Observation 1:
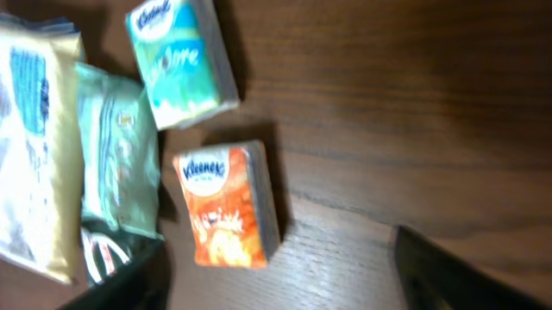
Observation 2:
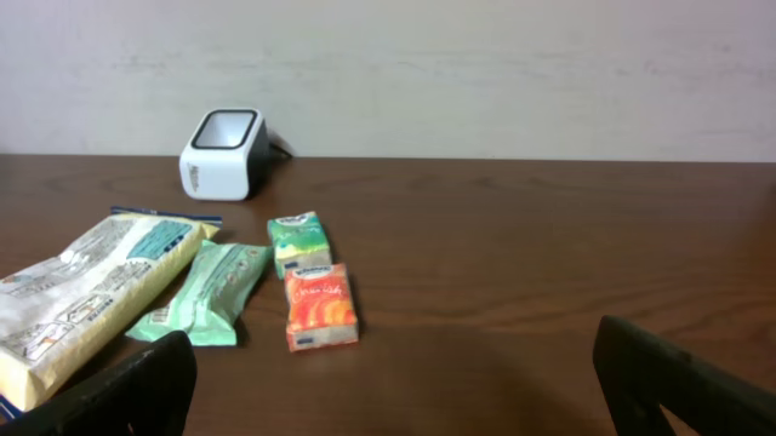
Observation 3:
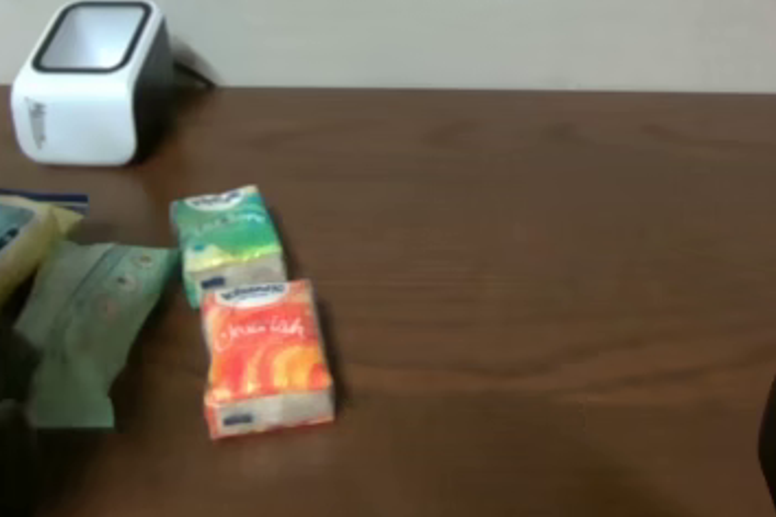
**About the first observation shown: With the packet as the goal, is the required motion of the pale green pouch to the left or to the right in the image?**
Right

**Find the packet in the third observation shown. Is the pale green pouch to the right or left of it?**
Left

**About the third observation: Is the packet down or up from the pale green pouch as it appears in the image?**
Down

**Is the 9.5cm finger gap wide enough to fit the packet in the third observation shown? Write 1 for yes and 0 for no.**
1

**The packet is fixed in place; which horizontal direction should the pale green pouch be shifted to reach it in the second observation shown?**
Right

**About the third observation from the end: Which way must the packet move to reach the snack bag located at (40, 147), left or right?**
Left

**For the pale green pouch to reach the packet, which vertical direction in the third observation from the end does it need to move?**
Down

